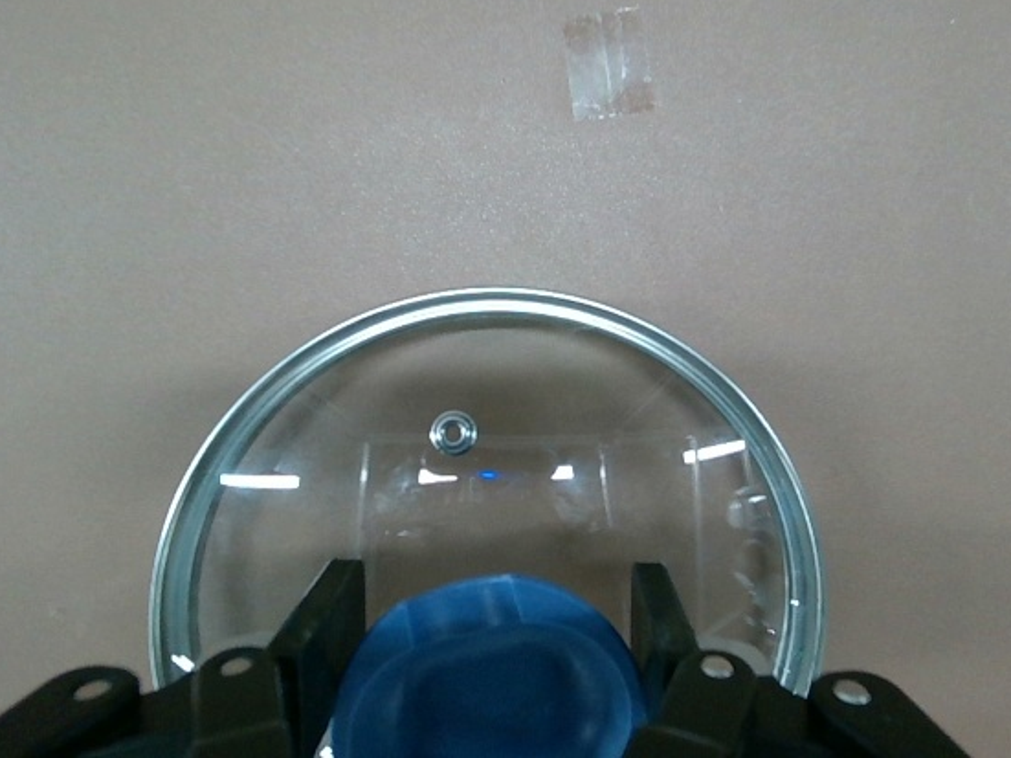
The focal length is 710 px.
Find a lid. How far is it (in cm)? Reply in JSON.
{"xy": [459, 435], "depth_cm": 19.3}
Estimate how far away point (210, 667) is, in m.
0.113
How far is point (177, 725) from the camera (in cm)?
10.5
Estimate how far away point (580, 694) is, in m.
0.131
